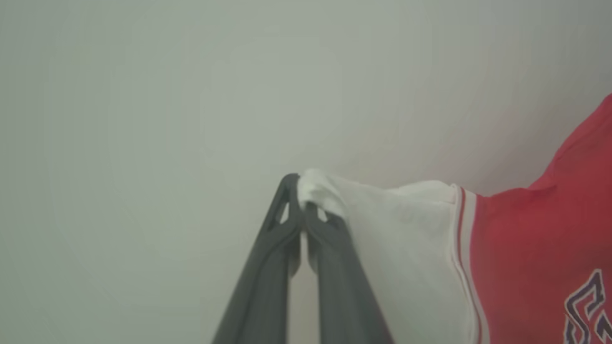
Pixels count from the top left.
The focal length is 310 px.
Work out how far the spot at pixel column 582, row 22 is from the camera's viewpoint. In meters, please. Estimated at 0.291 m.
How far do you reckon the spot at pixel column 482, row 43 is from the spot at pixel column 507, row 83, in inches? roughly 1.9 in
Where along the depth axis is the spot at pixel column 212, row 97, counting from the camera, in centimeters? 26.0 cm.
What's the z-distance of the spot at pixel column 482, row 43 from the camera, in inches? Depth: 11.1 in.
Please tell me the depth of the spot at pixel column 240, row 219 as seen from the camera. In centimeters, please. About 28.4 cm.
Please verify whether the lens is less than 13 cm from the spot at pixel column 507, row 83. nope
